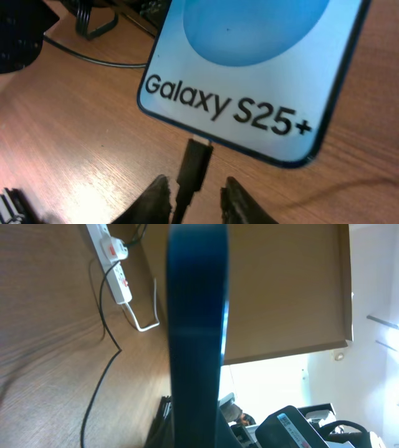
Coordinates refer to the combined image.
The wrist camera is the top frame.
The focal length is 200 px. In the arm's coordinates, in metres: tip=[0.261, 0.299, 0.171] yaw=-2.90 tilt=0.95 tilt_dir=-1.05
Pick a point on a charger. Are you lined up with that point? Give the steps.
Charger: pixel (195, 163)
Spot straight below the gripper: (197, 185)
Gap right in the picture ≈ 0.008 m
Gap up in the picture ≈ 0.005 m
Picture right, in the arm's axes = (cos(yaw), sin(yaw)) = (cos(-2.90), sin(-2.90)) = (-0.971, -0.239)
Picture up, in the arm's axes = (-sin(yaw), cos(yaw)) = (0.239, -0.971)
Move = gap right · picture right + gap up · picture up = 0.008 · (-0.971, -0.239) + 0.005 · (0.239, -0.971) = (-0.007, -0.007) m
Goal = tip + move = (0.261, 0.299) + (-0.007, -0.007) = (0.254, 0.292) m
Length of the move = √((-0.007)² + (-0.007)²) = 0.010 m
Lined up (within 0.02 m)? 0.010 < 0.02, so yes
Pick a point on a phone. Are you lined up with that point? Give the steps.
Phone: pixel (249, 74)
Spot straight below the gripper: (197, 185)
Gap right in the picture ≈ 0.033 m
Gap up in the picture ≈ 0.032 m
Picture right, in the arm's axes = (cos(yaw), sin(yaw)) = (cos(-2.90), sin(-2.90)) = (-0.971, -0.239)
Picture up, in the arm's axes = (-sin(yaw), cos(yaw)) = (0.239, -0.971)
Move = gap right · picture right + gap up · picture up = 0.033 · (-0.971, -0.239) + 0.032 · (0.239, -0.971) = (-0.024, -0.039) m
Goal = tip + move = (0.261, 0.299) + (-0.024, -0.039) = (0.237, 0.260) m
Length of the move = √((-0.024)² + (-0.039)²) = 0.046 m
Lined up (within 0.02 m)? 0.046 ≥ 0.02, so no
